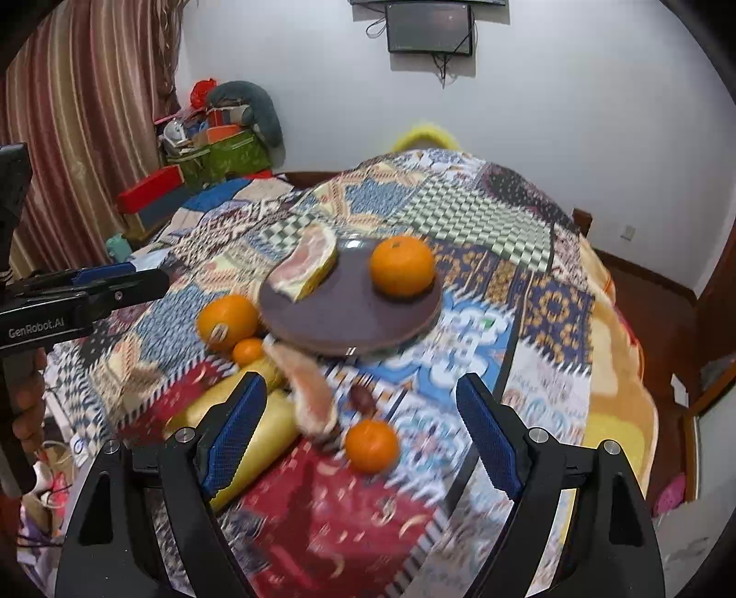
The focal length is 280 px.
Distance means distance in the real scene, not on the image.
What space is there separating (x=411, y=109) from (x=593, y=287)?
49.93 inches

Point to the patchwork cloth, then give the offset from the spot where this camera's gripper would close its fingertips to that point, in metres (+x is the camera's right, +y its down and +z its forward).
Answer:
(506, 239), offset (0.214, -0.132, 0.242)

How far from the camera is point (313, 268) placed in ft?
1.016

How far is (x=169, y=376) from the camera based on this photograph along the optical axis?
0.226 m

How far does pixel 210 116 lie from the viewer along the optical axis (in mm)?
1242

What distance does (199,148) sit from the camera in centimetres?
123.0

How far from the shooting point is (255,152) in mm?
1462

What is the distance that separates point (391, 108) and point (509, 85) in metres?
0.611

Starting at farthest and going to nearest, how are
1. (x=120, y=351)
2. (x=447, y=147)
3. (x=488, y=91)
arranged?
(x=447, y=147)
(x=488, y=91)
(x=120, y=351)

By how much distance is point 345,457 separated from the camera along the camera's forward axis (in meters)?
0.176

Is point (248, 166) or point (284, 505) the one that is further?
point (248, 166)

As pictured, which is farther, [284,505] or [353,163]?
[353,163]

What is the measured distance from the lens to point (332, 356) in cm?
24.8

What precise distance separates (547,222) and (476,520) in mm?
520

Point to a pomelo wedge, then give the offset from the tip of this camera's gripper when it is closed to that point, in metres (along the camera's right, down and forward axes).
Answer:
(305, 267), offset (-0.061, -0.079, 0.181)

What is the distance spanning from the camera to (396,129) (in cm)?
126.4

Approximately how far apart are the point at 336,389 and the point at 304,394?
50 millimetres

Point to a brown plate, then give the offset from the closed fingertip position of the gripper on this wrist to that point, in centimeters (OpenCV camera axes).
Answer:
(349, 317), offset (-1.1, -2.5, 15.1)

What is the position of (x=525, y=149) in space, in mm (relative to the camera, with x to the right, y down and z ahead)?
(807, -756, 1062)

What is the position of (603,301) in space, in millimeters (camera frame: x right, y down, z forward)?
(321, -5, 273)
